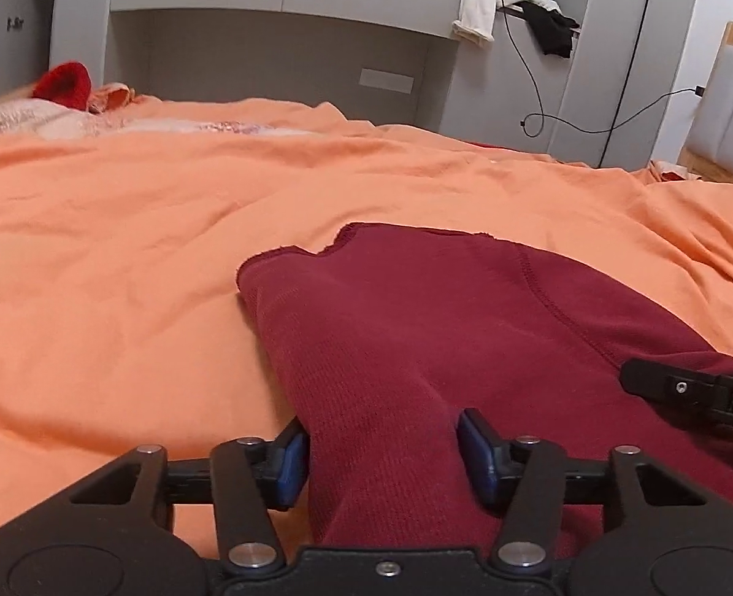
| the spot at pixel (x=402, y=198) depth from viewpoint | 42 centimeters. |
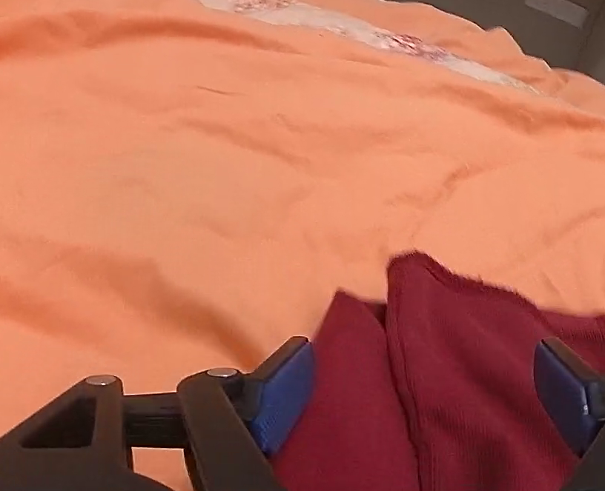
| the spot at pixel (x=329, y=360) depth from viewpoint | 21 centimeters. |
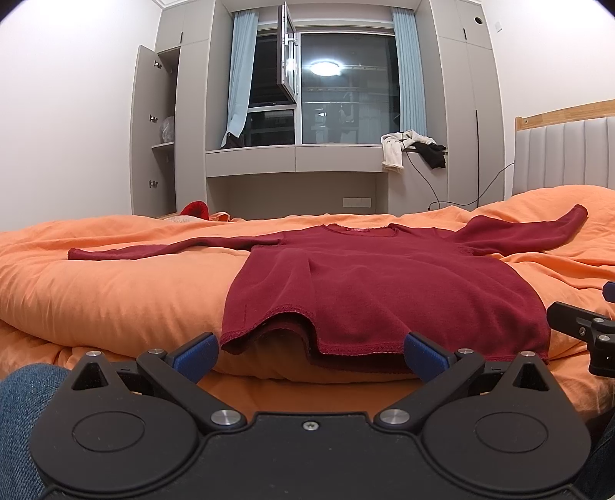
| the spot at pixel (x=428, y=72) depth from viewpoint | 192 centimeters. |
